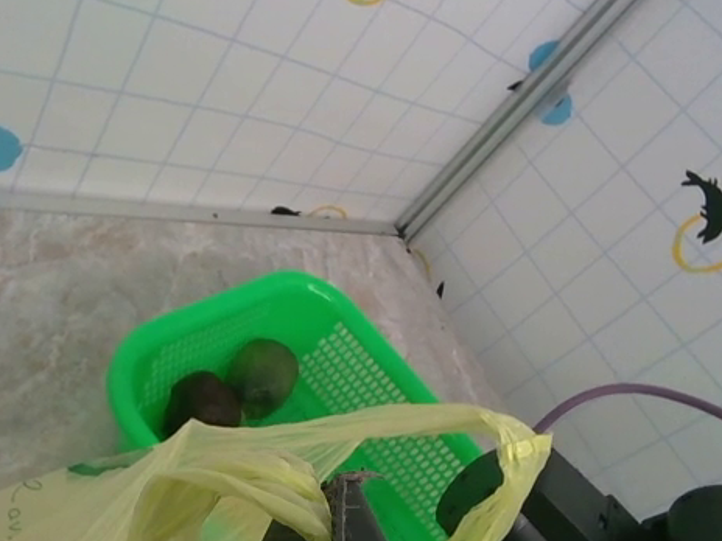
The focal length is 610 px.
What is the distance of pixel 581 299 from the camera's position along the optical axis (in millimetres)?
819

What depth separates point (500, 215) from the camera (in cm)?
89.8

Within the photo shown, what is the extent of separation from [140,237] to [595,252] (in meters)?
0.561

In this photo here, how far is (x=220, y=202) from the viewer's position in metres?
0.739

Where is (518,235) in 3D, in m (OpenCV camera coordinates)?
(0.220, -0.048, 0.879)

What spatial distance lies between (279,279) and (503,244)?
17.89 inches

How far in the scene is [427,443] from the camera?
53.8 cm

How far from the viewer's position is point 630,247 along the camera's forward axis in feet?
2.558

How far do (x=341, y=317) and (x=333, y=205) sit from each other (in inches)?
13.13

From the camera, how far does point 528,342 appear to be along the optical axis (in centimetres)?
86.7

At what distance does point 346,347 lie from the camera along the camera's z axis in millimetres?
567

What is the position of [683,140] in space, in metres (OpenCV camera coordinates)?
(0.374, -0.150, 0.743)

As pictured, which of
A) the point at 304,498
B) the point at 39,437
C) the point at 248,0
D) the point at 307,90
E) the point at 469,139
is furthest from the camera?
the point at 469,139

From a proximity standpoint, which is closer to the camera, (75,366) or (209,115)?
(75,366)

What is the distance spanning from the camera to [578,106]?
2.705 ft

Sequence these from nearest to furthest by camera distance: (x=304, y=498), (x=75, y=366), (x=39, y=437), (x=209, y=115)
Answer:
(x=304, y=498) → (x=39, y=437) → (x=75, y=366) → (x=209, y=115)

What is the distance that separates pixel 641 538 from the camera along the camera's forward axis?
305 mm

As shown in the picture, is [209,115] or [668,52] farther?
[668,52]

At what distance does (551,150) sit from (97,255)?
59.9 centimetres

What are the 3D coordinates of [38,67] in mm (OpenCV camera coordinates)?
(-266, -168, 488)

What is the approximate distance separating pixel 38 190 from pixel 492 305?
24.32 inches

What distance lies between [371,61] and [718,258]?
0.448 meters

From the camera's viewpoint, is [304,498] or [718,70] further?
[718,70]
